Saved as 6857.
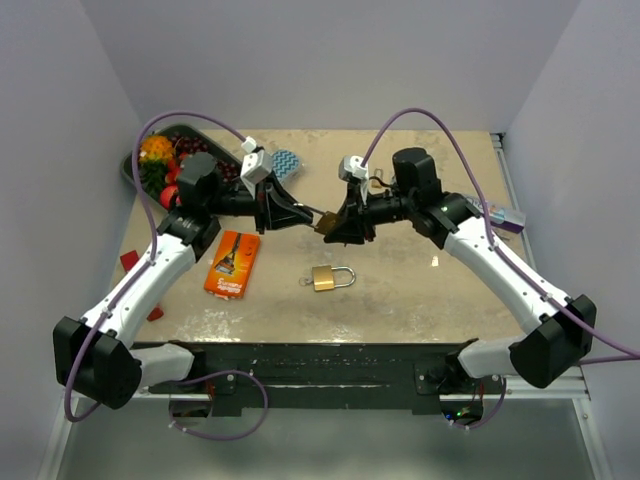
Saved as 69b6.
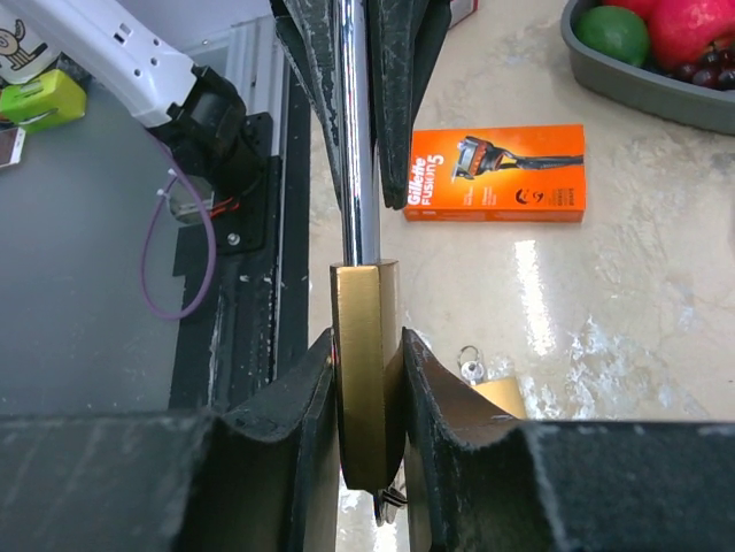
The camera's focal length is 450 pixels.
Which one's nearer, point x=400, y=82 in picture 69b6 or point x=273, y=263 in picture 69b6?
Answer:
point x=400, y=82 in picture 69b6
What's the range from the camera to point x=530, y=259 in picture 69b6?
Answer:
43.5 centimetres
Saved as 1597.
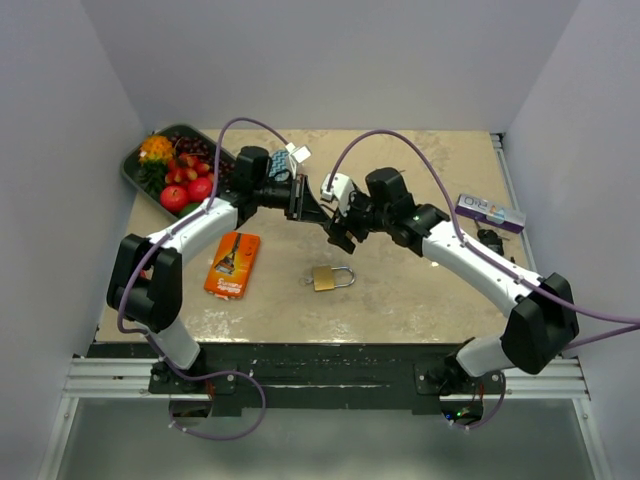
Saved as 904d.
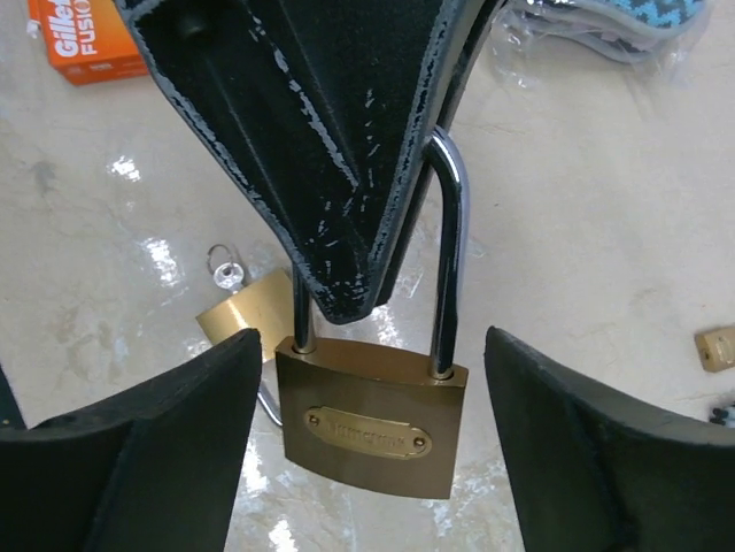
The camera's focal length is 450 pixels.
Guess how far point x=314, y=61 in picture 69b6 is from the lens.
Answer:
10.2 centimetres
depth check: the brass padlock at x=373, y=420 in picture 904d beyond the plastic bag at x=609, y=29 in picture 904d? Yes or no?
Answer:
no
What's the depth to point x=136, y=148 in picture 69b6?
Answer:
63.2 centimetres
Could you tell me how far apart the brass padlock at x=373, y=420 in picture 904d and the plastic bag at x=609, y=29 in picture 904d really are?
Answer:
34.5 centimetres
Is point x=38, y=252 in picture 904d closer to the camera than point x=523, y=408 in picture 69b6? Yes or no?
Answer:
yes
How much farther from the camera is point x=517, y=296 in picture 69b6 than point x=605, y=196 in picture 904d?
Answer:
7.2 centimetres
